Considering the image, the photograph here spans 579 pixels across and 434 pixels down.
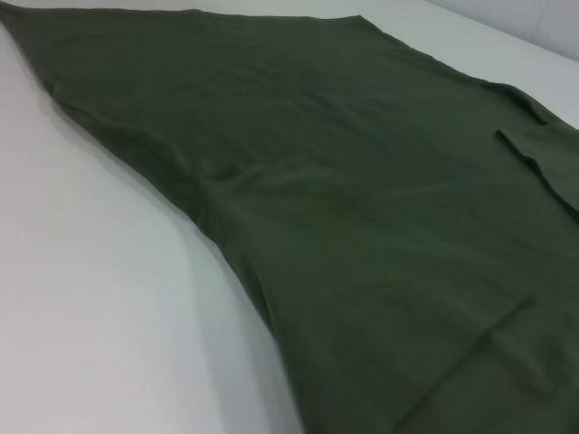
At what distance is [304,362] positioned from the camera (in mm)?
243

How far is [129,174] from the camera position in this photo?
36.1 cm

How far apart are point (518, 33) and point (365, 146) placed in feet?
2.38

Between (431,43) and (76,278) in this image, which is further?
(431,43)

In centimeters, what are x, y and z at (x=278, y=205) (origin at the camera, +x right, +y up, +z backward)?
(-0.3, 1.0, -35.3)

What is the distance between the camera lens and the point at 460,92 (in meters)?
0.65

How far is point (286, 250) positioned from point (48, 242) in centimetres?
12.5

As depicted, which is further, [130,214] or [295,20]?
[295,20]

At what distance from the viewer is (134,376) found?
0.22 meters

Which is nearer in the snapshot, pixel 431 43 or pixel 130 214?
pixel 130 214

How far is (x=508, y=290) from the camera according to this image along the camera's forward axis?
319 mm

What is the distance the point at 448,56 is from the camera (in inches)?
31.30

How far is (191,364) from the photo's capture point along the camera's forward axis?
0.23 metres

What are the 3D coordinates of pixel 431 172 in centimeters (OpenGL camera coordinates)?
(11.8, 3.9, -44.2)

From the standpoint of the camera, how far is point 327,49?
2.317ft

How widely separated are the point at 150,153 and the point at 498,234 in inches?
9.62

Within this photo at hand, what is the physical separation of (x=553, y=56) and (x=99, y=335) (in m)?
0.93

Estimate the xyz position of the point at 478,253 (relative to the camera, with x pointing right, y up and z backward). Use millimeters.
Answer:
(122, -20, -348)

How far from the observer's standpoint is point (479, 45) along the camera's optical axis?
0.90 meters

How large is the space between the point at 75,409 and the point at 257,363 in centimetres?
7.5

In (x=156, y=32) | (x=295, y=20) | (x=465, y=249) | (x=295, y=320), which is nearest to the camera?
(x=295, y=320)

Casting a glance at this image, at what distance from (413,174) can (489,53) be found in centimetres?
53.0

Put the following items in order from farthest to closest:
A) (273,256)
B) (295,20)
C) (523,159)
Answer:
(295,20)
(523,159)
(273,256)
